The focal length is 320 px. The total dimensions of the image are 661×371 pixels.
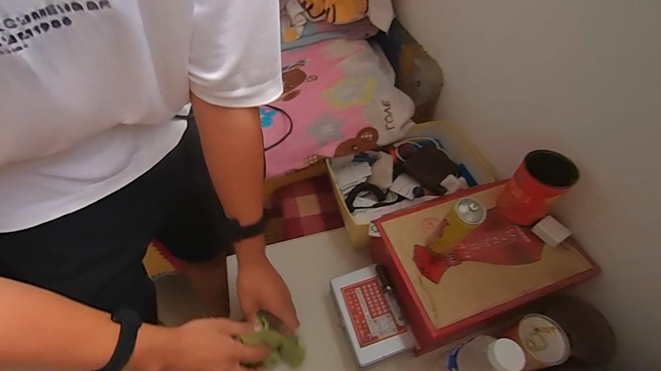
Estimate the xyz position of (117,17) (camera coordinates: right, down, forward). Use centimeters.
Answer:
(-14.5, -11.4, 21.5)

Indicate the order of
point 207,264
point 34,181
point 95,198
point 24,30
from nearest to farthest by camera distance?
point 24,30, point 34,181, point 95,198, point 207,264

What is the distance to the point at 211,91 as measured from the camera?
333 millimetres

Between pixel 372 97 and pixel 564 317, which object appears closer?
pixel 564 317

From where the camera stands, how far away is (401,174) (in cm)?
70.6

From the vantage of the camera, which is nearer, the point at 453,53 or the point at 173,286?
the point at 453,53

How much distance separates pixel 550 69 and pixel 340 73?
467 mm

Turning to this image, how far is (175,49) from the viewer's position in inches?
11.03

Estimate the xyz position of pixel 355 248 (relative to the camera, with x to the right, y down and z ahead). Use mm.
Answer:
(53, 131, 659)

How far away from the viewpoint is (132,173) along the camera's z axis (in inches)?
17.57

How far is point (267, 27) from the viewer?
0.297 meters

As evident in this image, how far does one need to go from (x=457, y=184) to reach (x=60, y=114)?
2.041 ft

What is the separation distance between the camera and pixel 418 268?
0.493 meters

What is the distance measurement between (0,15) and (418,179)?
64.9 cm

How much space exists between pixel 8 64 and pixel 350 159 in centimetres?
61.6

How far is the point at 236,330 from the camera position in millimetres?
468

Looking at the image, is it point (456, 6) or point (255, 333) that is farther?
point (456, 6)

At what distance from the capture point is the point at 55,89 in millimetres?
226

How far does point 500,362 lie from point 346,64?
0.684m

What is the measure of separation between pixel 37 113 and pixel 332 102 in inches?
22.21

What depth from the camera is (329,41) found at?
0.868 metres

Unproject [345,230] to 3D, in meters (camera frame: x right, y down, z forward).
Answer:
(0.032, 0.096, 0.677)

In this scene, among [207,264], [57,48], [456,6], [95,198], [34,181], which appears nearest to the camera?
[57,48]
